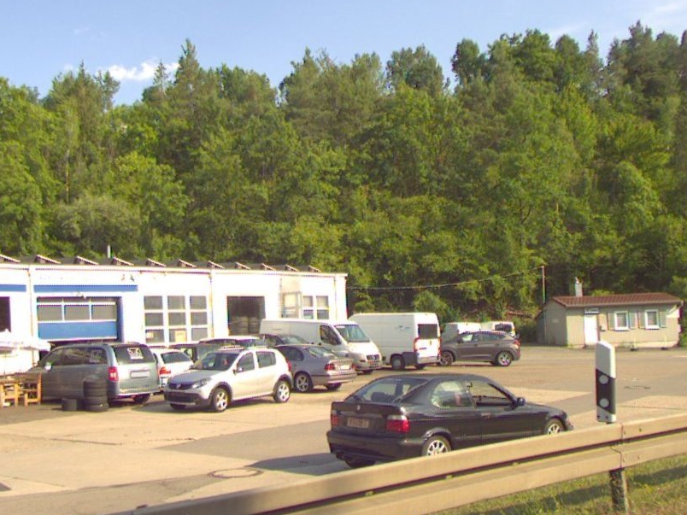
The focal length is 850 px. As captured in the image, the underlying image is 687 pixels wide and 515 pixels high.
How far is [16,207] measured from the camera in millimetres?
63189

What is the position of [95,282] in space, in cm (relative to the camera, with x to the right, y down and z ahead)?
(-913, 86, 3036)

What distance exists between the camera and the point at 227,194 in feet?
233

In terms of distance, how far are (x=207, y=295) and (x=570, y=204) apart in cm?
5465

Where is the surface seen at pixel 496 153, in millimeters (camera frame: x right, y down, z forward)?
(13443, -8938, 78658)

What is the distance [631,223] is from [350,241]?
77.2 ft

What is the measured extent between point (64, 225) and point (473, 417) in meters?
64.0

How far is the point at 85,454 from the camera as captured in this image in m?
13.9

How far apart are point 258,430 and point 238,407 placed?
5.01 metres

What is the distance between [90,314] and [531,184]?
47.9m

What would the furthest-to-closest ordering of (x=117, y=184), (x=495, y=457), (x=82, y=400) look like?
(x=117, y=184) → (x=82, y=400) → (x=495, y=457)

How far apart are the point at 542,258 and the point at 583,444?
5794cm

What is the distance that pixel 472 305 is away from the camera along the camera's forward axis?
240 feet

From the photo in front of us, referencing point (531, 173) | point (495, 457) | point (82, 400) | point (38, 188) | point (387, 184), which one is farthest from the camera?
point (387, 184)

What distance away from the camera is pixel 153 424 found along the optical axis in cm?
1864

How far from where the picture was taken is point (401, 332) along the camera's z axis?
121ft

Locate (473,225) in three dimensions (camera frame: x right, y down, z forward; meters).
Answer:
(11.68, -2.76, 79.89)

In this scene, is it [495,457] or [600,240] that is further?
[600,240]

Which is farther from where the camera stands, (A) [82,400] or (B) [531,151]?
(B) [531,151]

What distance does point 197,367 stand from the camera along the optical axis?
72.5 ft

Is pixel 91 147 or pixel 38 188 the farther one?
pixel 91 147

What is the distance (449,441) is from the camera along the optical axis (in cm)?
1171

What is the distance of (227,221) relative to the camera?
70639 mm
